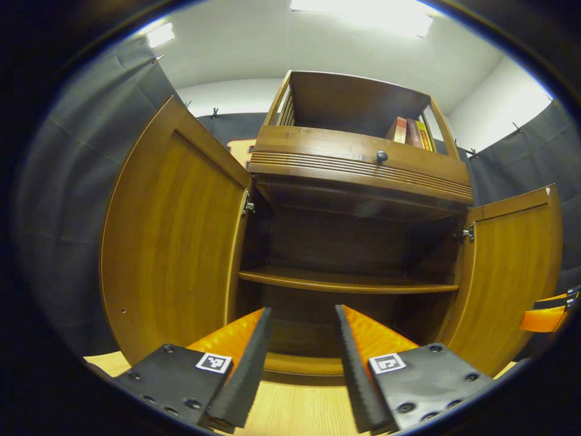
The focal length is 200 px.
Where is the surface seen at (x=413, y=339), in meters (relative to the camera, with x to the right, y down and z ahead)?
(0.402, 0.466, 0.428)

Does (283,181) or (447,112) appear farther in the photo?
(447,112)

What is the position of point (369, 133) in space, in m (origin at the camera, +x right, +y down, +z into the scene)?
(0.416, -0.519, 0.887)

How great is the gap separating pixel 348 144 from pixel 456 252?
0.436 metres

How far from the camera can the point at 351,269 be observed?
29.11 inches

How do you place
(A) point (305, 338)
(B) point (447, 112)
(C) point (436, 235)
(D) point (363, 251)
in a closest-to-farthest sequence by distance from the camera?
(C) point (436, 235)
(A) point (305, 338)
(D) point (363, 251)
(B) point (447, 112)

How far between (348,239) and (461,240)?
44.9 centimetres

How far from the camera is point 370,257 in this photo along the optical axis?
743mm

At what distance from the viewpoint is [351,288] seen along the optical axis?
35.3cm

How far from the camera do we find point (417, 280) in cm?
50.7

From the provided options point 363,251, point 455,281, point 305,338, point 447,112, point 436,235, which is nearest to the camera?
point 455,281

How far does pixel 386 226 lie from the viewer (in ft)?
2.481

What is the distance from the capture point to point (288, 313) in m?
0.725

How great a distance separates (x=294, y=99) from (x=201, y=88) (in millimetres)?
1583

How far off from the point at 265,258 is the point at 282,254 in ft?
0.241

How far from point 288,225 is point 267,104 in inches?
47.28

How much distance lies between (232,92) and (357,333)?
6.566 ft

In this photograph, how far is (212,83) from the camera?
151.9 cm

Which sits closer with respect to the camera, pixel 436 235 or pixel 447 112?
pixel 436 235

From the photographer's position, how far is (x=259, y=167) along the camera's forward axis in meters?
0.409

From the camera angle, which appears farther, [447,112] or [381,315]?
[447,112]

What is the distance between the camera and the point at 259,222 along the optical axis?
58.4 centimetres

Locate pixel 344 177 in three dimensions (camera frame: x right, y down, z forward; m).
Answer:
(0.110, -0.096, 0.381)
